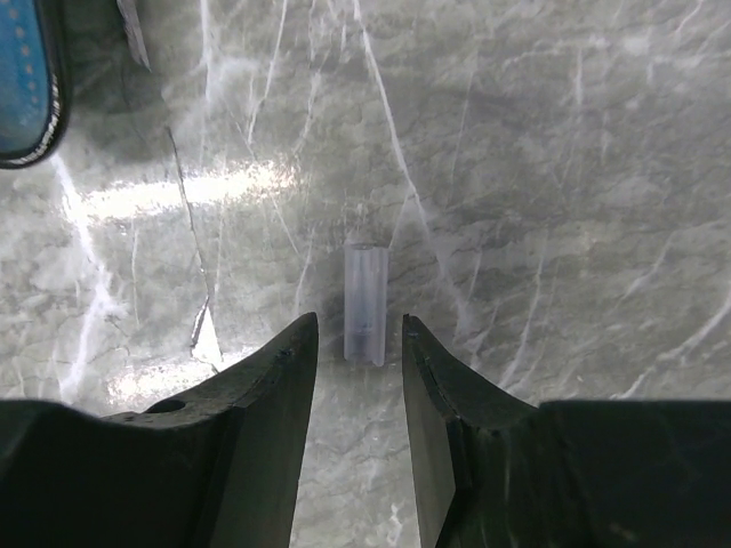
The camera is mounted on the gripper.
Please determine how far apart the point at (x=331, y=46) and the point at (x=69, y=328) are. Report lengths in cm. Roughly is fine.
13 centimetres
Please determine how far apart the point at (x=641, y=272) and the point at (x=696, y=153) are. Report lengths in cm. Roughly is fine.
5 centimetres
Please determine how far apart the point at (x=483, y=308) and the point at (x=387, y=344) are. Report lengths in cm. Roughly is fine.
4 centimetres
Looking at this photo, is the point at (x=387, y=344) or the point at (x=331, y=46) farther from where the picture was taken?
the point at (x=387, y=344)
